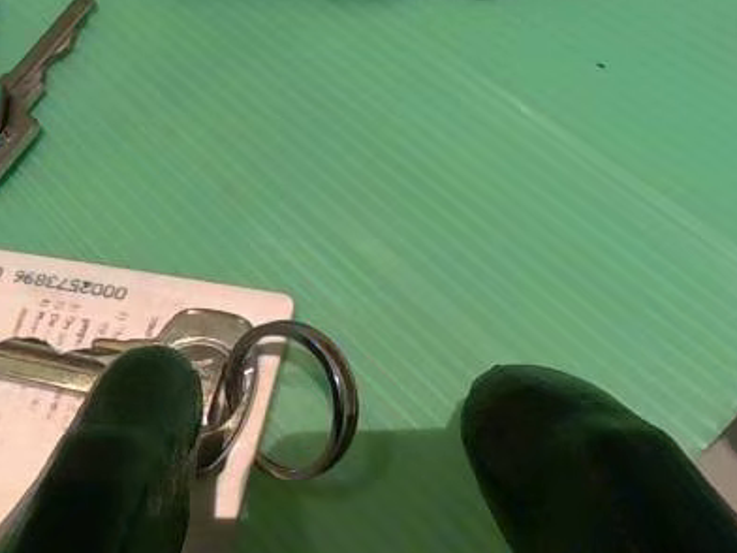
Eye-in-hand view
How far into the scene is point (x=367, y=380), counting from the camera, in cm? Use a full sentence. Looking through the camera, point (x=367, y=380) is about 12.3 centimetres away.
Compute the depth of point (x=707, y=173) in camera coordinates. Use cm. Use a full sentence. Seen from the camera, point (x=707, y=173) lies at a depth of 13.7 centimetres.
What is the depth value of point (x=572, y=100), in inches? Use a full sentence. Point (x=572, y=100) has a depth from the camera of 5.8 inches.
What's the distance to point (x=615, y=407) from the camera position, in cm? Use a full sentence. Point (x=615, y=407) has a depth from the camera of 8.8 centimetres.
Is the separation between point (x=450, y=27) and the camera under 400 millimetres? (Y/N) Y
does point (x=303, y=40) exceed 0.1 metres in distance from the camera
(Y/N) Y
